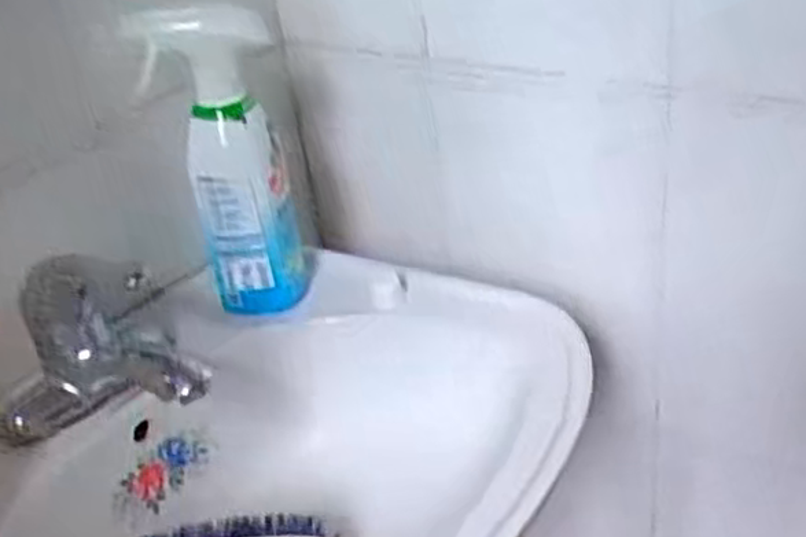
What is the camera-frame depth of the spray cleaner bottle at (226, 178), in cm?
71.7
